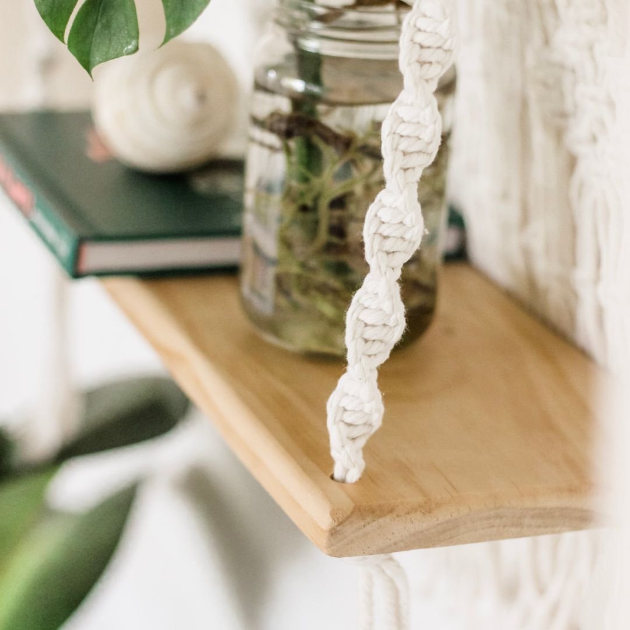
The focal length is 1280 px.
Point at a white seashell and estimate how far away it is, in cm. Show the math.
Position in the image: (166, 105)
Edge pixels: (97, 127), (237, 84)
Size in pixels = √((237 - 97)² + (127 - 84)²) = 146 px
Physical size ≈ 7.0 cm
Depth = focal length · physical size / size in pixels = 1280 · 7.0 / 146 = 61.4 cm
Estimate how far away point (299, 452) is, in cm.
43.8
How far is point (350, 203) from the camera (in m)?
0.478
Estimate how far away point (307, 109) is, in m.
0.474
